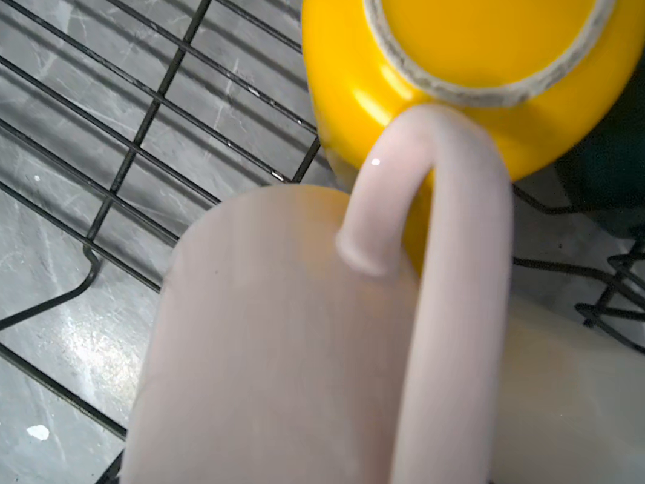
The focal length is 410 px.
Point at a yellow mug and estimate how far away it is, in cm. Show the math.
Pixel: (478, 11)
Edges: (303, 49), (641, 49)
Apparent size = 641 − 303 = 338 px
Actual size ≈ 7.2 cm
Distance from the camera = focal length × actual size / apparent size = 410 × 7.2 / 338 = 8.7 cm
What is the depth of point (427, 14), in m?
0.086
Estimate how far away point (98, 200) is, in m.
0.223
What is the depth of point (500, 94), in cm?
8.5
